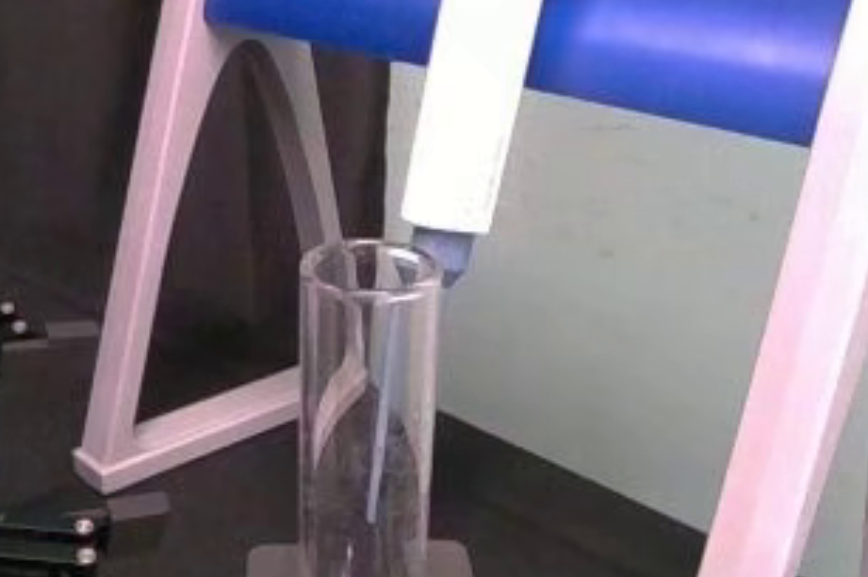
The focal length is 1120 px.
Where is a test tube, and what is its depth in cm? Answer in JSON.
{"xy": [360, 434], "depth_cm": 13.4}
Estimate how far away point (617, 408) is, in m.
0.852
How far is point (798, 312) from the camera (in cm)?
27.3
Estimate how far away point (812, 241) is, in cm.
27.2
